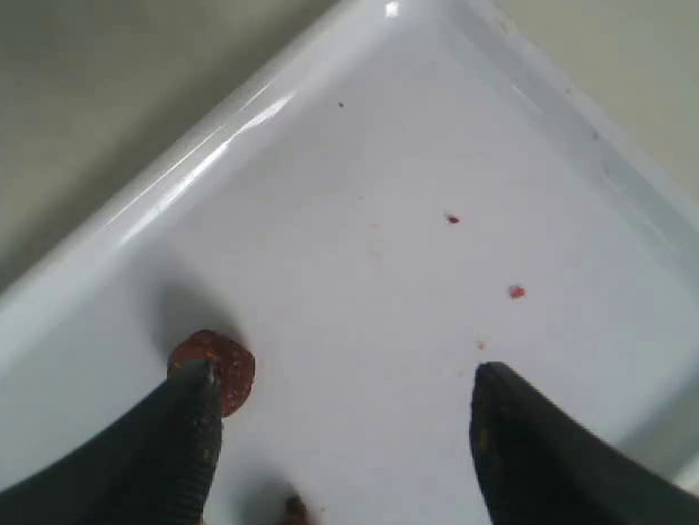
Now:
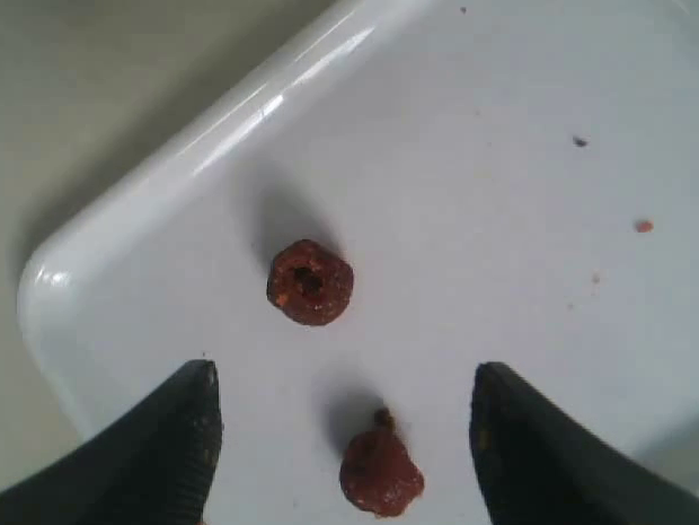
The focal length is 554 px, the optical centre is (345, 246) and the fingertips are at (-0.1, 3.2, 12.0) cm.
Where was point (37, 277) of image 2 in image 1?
out of view
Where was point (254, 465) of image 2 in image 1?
out of view
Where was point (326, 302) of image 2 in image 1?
[226, 393]
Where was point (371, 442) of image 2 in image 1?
out of view
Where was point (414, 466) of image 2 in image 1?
out of view
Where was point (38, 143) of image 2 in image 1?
out of view
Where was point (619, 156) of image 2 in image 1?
[486, 229]
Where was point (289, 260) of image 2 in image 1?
[187, 351]
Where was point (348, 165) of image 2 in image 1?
[246, 253]
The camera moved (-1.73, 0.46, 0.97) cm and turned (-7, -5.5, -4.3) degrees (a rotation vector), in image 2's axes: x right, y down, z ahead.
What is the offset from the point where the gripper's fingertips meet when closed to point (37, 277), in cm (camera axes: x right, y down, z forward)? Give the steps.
Match in image 1: out of view, so can't triangulate
Estimated depth ≈ 20.8 cm
Right of the camera ≈ -11.4 cm
Down from the camera ≈ 1.1 cm
Offset = (right, down, depth) − fingertips = (-11.4, 1.1, 20.8) − (-0.1, 3.2, 12.0) = (-11.3, -2.1, 8.8) cm
Would the fingertips close on that exact spot? no
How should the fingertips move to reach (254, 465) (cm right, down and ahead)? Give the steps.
Match in image 1: out of view, so can't triangulate
Estimated depth ≈ 20.0 cm
Right of the camera = (x − centre x) × depth ÷ focal length = (254 − 345) × 20.0 ÷ 554 = -3.3 cm
Down from the camera = (y − centre y) × depth ÷ focal length = (465 − 246) × 20.0 ÷ 554 = 7.9 cm
Offset = (right, down, depth) − fingertips = (-3.3, 7.9, 20.0) − (-0.1, 3.2, 12.0) = (-3.2, 4.7, 8.0) cm
Would the fingertips close on that exact spot? no
